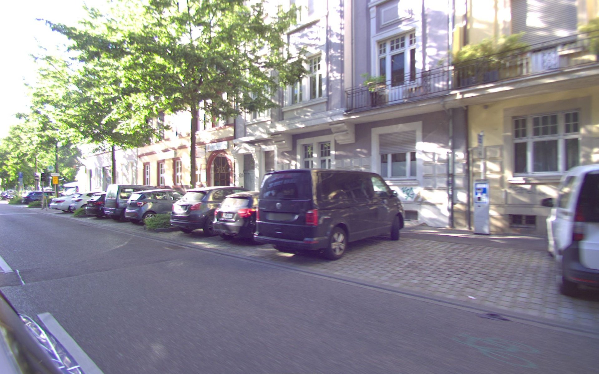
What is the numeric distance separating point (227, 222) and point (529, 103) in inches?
382

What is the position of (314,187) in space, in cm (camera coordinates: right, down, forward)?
(38, 3, 619)

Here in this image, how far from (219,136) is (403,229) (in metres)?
14.6

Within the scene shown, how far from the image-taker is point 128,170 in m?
30.1

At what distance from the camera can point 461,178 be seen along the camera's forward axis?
10.7m

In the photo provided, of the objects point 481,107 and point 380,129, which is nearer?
point 481,107

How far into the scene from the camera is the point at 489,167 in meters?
10.2

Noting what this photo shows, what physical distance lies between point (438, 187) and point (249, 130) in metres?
11.1

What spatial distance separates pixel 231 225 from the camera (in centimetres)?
840

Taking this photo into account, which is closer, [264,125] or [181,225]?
[181,225]

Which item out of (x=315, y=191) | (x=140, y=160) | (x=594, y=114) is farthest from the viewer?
(x=140, y=160)

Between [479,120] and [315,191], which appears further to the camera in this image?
[479,120]

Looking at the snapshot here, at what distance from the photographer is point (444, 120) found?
437 inches

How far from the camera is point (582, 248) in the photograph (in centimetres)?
394

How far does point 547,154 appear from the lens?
9.62 metres

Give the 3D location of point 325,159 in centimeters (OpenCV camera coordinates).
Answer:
(147, -124, 1484)

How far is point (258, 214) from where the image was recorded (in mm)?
7134

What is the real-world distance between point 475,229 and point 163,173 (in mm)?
22470

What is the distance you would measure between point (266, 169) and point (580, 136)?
1300 cm

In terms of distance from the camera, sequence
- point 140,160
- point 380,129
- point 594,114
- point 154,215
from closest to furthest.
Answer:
point 594,114 < point 380,129 < point 154,215 < point 140,160

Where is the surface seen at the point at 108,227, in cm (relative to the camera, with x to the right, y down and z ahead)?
(-822, 180, 1370)

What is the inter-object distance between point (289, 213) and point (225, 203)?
307cm

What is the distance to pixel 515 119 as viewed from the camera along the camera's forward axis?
32.5ft
